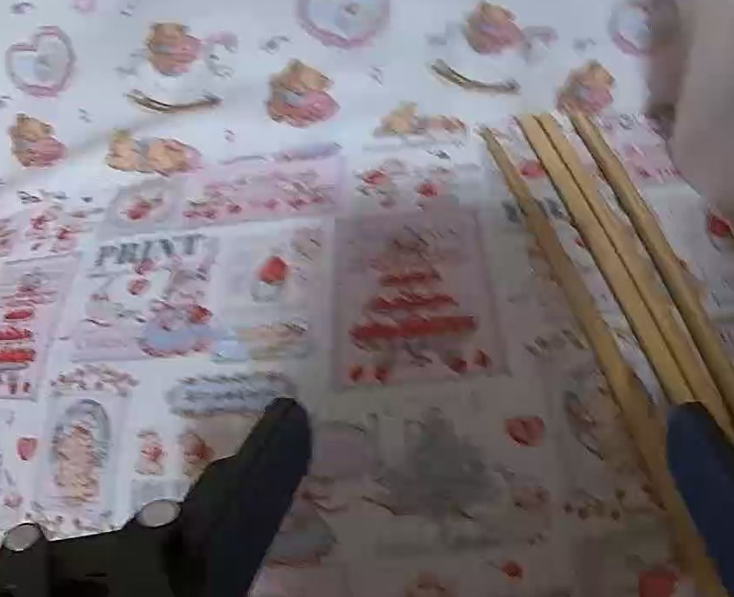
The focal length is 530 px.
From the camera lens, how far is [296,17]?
185mm

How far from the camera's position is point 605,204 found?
0.190m

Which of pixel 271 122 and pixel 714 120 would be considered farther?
pixel 271 122

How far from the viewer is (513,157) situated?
0.215 m

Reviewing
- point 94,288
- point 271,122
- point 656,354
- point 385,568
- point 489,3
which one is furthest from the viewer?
point 271,122

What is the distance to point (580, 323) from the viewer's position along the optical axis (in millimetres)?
162

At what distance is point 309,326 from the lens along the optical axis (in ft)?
0.583

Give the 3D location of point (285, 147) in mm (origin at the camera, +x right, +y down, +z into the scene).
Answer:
(-39, -68, 235)

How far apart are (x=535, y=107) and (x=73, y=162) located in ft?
0.735

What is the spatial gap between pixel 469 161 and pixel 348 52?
6.9 centimetres

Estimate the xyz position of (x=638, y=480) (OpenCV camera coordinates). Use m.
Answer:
(0.073, 0.053, 0.129)

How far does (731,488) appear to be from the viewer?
2.71 inches

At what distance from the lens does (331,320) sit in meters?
0.178

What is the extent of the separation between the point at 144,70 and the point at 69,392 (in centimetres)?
12.8

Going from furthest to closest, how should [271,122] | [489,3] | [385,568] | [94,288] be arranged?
[271,122] > [94,288] > [489,3] > [385,568]

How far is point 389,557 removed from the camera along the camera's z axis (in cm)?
12.9

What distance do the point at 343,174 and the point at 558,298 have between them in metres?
0.105

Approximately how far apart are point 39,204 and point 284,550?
216 millimetres

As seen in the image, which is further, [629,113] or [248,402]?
[629,113]

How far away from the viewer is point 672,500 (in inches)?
4.84

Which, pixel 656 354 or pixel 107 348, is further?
pixel 107 348

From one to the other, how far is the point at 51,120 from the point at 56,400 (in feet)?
0.397

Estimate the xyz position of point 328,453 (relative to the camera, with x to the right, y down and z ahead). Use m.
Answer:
(-0.012, 0.045, 0.150)
